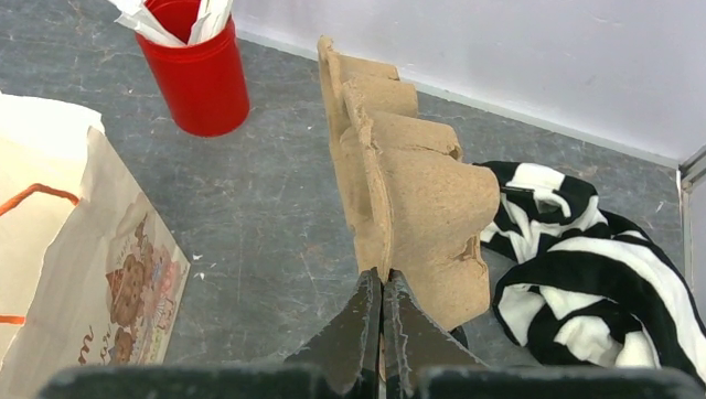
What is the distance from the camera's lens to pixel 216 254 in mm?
579

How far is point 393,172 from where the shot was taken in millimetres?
146

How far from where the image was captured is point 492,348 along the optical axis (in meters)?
0.536

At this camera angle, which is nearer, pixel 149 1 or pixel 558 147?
pixel 149 1

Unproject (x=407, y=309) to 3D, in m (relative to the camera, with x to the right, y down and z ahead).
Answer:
(0.012, 0.025, 0.106)

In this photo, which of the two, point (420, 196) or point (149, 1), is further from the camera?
point (149, 1)

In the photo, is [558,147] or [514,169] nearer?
[514,169]

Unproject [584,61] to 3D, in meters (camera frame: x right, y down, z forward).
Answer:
(0.311, -0.186, 0.627)

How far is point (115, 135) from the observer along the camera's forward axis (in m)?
0.656

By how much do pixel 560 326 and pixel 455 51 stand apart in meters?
0.403

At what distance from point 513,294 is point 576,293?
0.069m

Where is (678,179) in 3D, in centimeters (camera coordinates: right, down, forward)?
(48.6, -3.1, 67.6)

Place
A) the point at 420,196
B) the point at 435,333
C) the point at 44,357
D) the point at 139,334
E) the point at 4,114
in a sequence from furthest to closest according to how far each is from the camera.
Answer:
the point at 139,334 → the point at 4,114 → the point at 44,357 → the point at 420,196 → the point at 435,333

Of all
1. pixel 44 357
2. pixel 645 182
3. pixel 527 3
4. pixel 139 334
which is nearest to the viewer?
pixel 44 357

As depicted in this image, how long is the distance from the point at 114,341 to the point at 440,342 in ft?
1.118

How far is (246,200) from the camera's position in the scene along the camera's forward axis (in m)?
0.618

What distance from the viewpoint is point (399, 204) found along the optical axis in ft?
0.465

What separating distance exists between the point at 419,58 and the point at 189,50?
0.332 m

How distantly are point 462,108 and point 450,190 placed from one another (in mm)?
591

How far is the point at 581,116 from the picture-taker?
69.8cm

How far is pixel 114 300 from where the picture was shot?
0.353 m

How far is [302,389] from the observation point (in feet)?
0.108

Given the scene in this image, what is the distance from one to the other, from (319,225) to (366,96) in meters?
0.425
